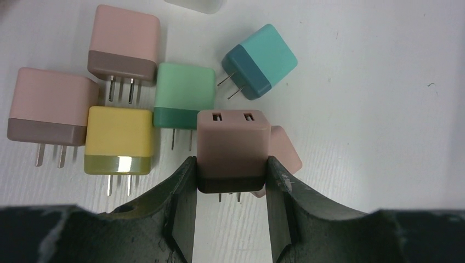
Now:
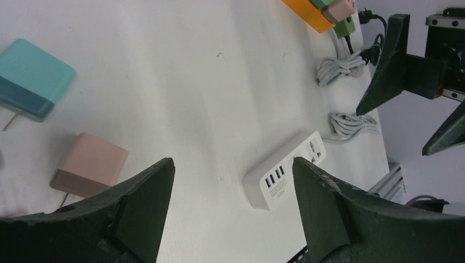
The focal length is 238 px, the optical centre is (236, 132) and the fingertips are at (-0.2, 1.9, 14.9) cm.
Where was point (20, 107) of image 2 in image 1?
[248, 83]
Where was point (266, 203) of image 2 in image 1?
out of view
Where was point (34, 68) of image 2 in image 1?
[270, 52]
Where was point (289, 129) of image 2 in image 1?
out of view
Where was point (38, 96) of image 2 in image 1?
[265, 77]
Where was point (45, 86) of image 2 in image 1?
[272, 70]
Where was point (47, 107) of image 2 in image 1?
[266, 89]
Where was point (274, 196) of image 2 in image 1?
out of view
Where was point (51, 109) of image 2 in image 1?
[266, 92]
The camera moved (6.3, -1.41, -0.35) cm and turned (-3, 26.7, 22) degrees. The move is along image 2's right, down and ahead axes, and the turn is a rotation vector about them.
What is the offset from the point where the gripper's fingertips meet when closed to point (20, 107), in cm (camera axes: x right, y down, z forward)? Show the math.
Match in image 1: (248, 83)
Lens distortion: small
With the camera's turn undone = (248, 83) rotated by (3, -26.7, -22) degrees = (108, 86)
Disparity in x = 108 - 20 = 88 px
Pixels from centre = 108 - 236 = -128 px
Depth = (focal length * move right - pixels from centre * move ahead) / disparity = (238 * 6.3 - (-128) * (-0.35)) / 88 = (1499.4 - 44.8) / 88 = 1454.6 / 88 = 16.5 cm
Right of the camera ≈ -15.2 cm
Down from the camera ≈ -1.7 cm
From the fingertips = (right, down, depth) - fingertips = (-15.2, -1.7, 16.5) - (-0.2, 1.9, 14.9) = (-15.0, -3.6, 1.6) cm
If I closed now, would that point be between the fingertips? no
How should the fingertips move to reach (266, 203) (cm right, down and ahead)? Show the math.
Match in image 1: out of view, so can't triangulate
Depth by eye ≈ 29.1 cm
Right of the camera = (x - centre x) * depth / focal length = (266 - 236) * 29.1 / 238 = 3.7 cm
Down from the camera = (y - centre y) * depth / focal length = (203 - 132) * 29.1 / 238 = 8.7 cm
From the fingertips = (right, down, depth) - fingertips = (3.7, 8.7, 29.1) - (-0.2, 1.9, 14.9) = (3.9, 6.8, 14.2) cm
If I closed now, would that point be between the fingertips? no
